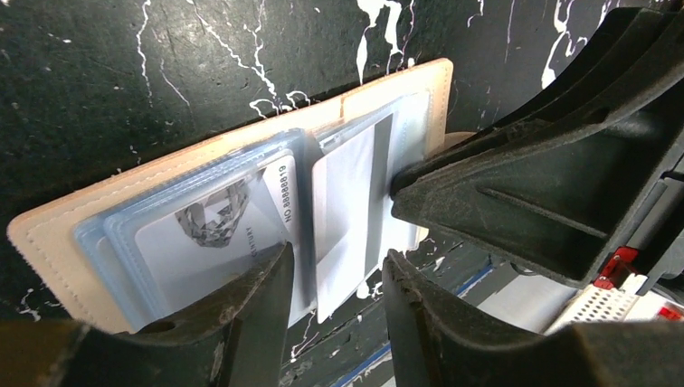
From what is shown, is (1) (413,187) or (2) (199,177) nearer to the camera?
(2) (199,177)

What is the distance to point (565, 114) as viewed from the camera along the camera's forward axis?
0.509 feet

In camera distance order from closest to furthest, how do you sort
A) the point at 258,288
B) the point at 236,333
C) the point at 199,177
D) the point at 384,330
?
the point at 236,333
the point at 258,288
the point at 199,177
the point at 384,330

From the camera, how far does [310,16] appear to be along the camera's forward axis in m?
0.12

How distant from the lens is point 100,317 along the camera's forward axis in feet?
0.39

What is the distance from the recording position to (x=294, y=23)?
0.385 ft

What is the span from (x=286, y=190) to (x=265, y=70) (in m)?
0.04

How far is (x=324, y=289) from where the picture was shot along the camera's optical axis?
0.571 feet

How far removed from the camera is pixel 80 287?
110mm

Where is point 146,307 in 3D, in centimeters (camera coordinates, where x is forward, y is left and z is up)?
(12.5, 6.4, -3.7)

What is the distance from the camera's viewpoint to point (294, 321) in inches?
7.38

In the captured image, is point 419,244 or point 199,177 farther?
point 419,244

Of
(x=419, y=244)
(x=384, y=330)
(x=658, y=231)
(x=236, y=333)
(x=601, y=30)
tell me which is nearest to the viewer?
(x=236, y=333)

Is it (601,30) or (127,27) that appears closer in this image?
(127,27)

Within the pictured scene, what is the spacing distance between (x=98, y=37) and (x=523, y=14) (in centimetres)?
18.1

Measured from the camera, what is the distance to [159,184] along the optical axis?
0.366 ft

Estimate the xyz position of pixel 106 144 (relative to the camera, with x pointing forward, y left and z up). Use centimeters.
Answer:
(10.0, 6.1, 1.3)

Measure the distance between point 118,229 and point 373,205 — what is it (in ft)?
0.33

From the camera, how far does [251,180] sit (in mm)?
130

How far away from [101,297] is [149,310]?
1.6 cm

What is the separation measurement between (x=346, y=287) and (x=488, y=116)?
120 mm

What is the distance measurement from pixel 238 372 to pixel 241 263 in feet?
0.24

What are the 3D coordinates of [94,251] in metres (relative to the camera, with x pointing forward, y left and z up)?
(0.107, 0.069, -0.016)
